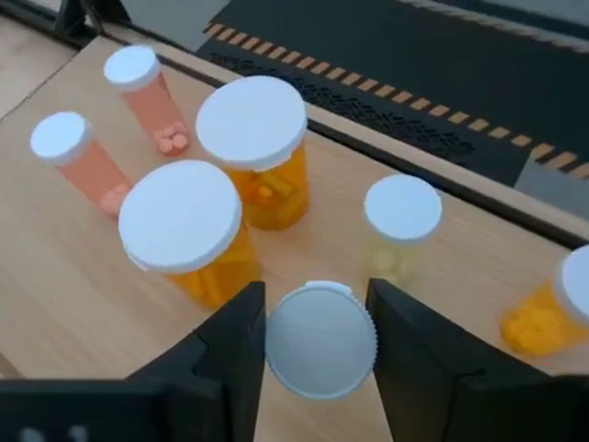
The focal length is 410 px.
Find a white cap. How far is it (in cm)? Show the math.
Position in the image: (321, 329)
Edge pixels: (320, 281), (320, 398)
Size in pixels = 398 - 281 = 117 px
Physical size ≈ 2.6 cm
Depth = focal length * physical size / size in pixels = 410 * 2.6 / 117 = 9.1 cm
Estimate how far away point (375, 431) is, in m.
0.166
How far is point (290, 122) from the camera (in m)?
0.159
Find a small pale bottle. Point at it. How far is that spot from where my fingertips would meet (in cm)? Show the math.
Where the fingertips would meet: pixel (314, 298), depth ≈ 10.9 cm
Small pale bottle: pixel (134, 74), depth ≈ 19.4 cm
Ahead = object depth - fingertip depth = 19.4 - 10.9 = 8.5 cm
Right of the fingertips ≈ -7.8 cm
Down from the fingertips ≈ -9.2 cm
Distance = sqrt(ahead^2 + right^2 + down^2) = sqrt(8.5^2 + (-7.8)^2 + (-9.2)^2) = 14.8 cm
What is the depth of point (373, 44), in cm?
148.2
